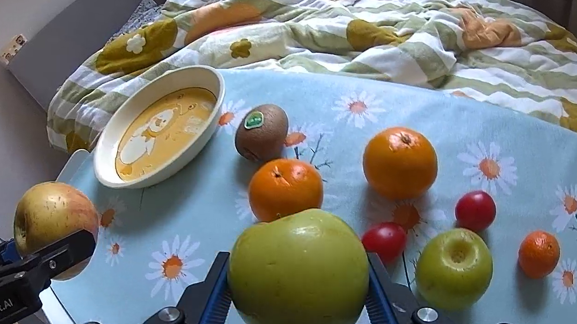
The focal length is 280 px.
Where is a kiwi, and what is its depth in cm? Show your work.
Pixel: (262, 128)
Edges: (239, 124), (284, 139)
Span in pixels = √((284 - 239)² + (139 - 124)²) = 47 px
Actual span ≈ 4.4 cm
Distance = focal length · actual span / span in pixels = 280 · 4.4 / 47 = 26.2 cm
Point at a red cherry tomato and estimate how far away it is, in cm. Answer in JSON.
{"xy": [475, 207], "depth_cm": 17.7}
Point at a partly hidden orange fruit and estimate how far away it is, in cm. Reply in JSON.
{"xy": [399, 163], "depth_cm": 18.7}
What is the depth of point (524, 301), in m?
0.148
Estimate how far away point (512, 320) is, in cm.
14.5
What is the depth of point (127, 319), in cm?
21.3
